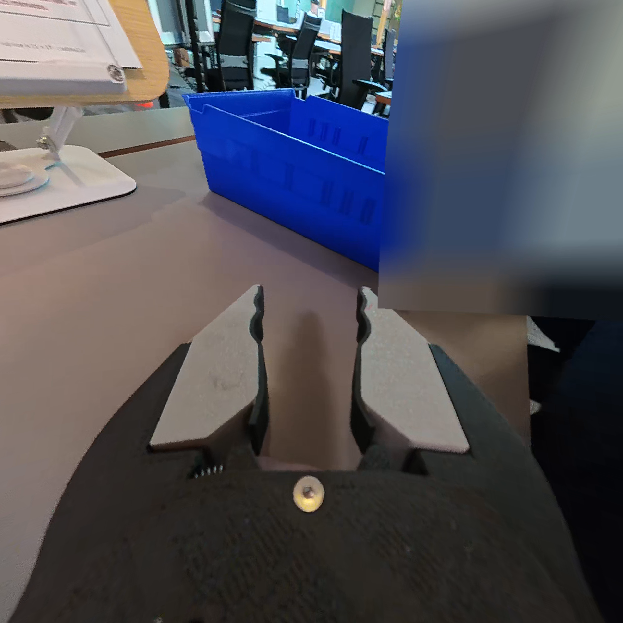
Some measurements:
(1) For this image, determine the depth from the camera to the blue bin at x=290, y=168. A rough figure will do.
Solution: 27 cm
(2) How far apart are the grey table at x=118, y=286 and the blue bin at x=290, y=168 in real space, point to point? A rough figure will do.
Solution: 20 cm
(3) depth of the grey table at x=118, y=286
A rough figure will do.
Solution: 22 cm
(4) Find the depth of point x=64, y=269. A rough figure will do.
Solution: 23 cm
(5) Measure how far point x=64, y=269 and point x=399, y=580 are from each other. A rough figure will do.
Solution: 30 cm
